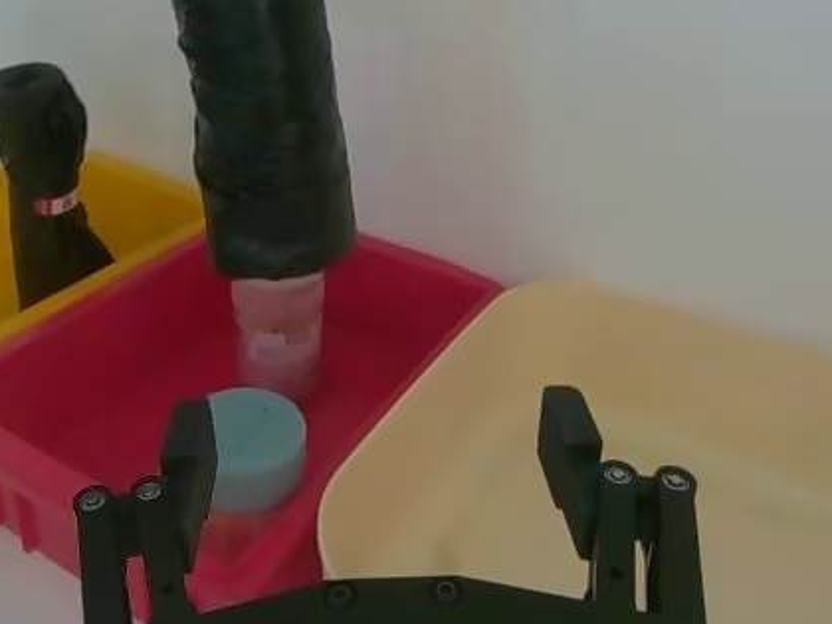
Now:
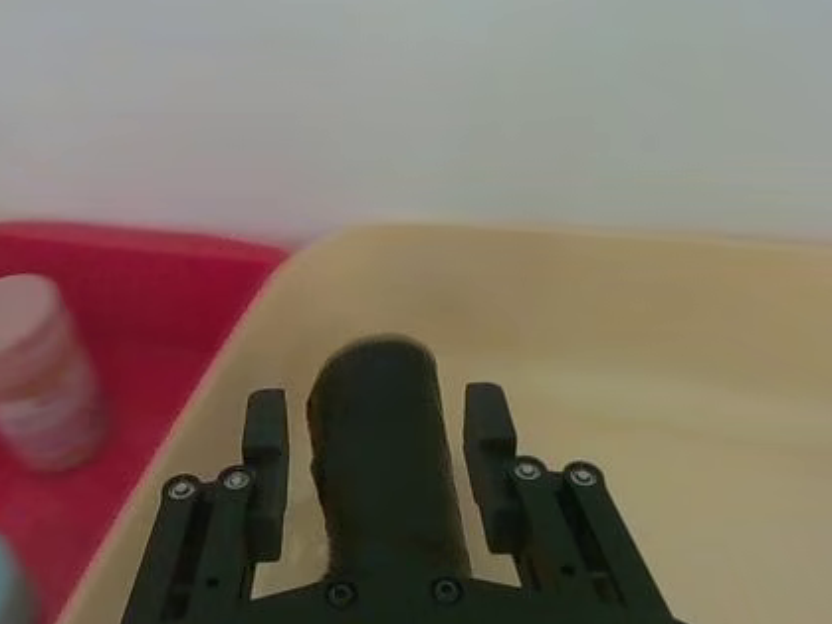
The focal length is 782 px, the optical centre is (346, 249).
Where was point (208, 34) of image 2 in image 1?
[498, 104]
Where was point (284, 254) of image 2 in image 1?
[500, 288]
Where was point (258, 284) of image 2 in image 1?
[478, 307]
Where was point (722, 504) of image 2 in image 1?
[823, 581]
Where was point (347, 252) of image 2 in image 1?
[551, 298]
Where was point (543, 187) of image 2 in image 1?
[728, 287]
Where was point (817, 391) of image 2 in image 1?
out of view
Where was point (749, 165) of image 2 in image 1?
out of view
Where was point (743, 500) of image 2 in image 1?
out of view
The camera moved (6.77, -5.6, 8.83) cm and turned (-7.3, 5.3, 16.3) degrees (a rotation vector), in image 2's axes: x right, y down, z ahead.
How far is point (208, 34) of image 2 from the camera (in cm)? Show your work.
In image 1: (498, 104)
Lens distortion: small
With the camera's turn undone = (498, 104) rotated by (7.3, -5.3, -16.3) degrees = (367, -27)
Shift in x = 367 − 208 = 159 px
Pixels from centre = 367 − 346 = 21 px
Depth = (focal length × move right − pixels from centre × move ahead) ÷ shift = (782 × 6.77 − 21 × 8.83) ÷ 159 = (5294.14 − 185.43) ÷ 159 = 5108.71 ÷ 159 = 32.1 cm
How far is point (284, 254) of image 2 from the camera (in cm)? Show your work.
In image 1: (500, 288)
Lens distortion: small
With the camera's turn undone = (500, 288) rotated by (7.3, -5.3, -16.3) degrees = (418, 155)
Shift in x = 418 − 284 = 134 px
Pixels from centre = 418 − 346 = 72 px
Depth = (focal length × move right − pixels from centre × move ahead) ÷ shift = (782 × 6.77 − 72 × 8.83) ÷ 134 = (5294.14 − 635.76) ÷ 134 = 4658.38 ÷ 134 = 34.8 cm
